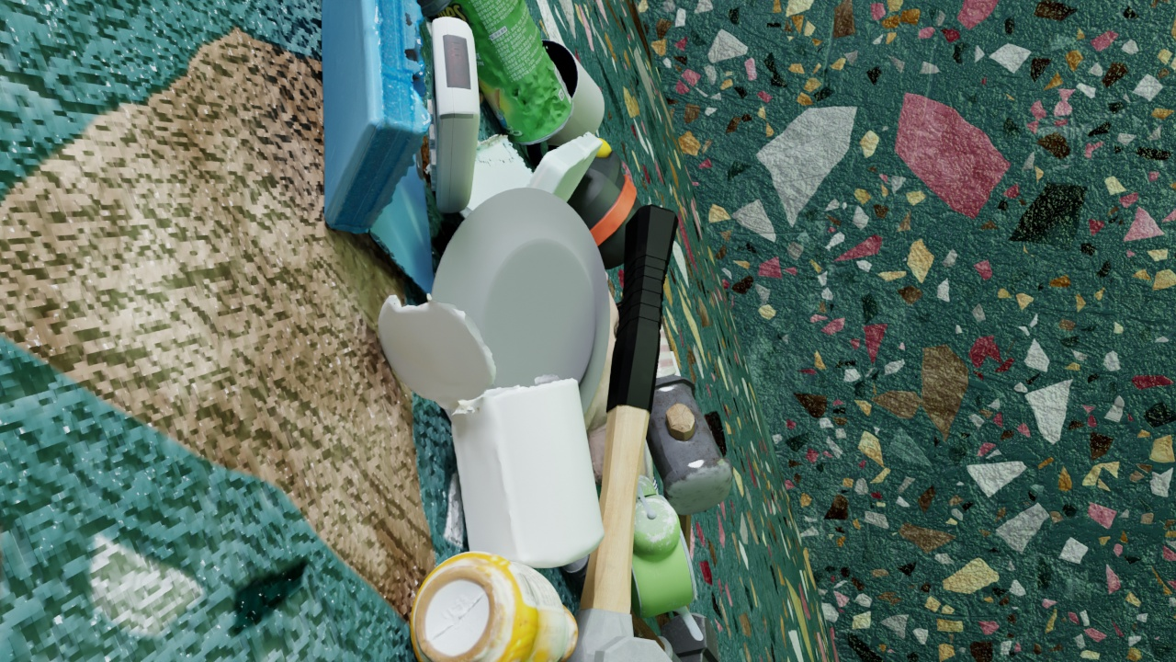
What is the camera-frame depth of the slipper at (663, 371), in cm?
83.7
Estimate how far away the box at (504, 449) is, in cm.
45.9
